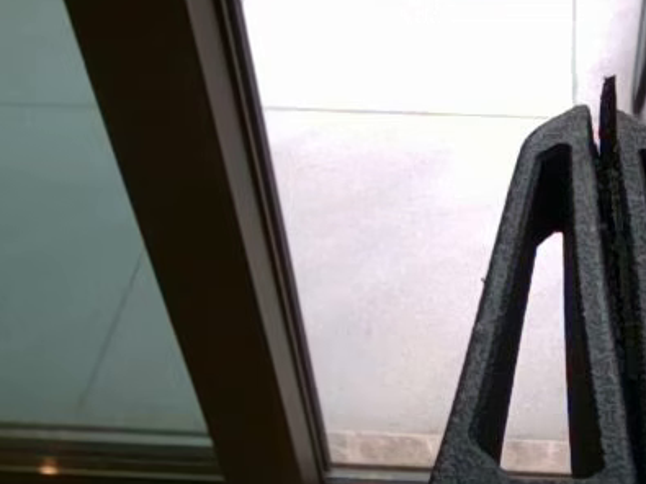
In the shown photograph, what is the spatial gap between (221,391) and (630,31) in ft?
3.746

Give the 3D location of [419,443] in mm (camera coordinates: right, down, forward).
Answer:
(120, 247, 1307)

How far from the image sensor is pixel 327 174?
166.7 cm

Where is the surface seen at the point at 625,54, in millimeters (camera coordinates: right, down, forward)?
(524, -325, 1787)

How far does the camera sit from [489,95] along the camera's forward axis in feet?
5.760

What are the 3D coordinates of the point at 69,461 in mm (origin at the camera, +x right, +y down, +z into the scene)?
(-272, 242, 1238)

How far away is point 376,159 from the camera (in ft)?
5.508

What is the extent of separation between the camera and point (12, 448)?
4.120 feet

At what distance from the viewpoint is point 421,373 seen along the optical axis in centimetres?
138.4

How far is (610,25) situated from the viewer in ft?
6.106

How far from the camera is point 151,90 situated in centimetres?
78.5

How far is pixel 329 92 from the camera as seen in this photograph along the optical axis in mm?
1806

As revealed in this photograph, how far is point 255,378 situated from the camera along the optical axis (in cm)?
103.4
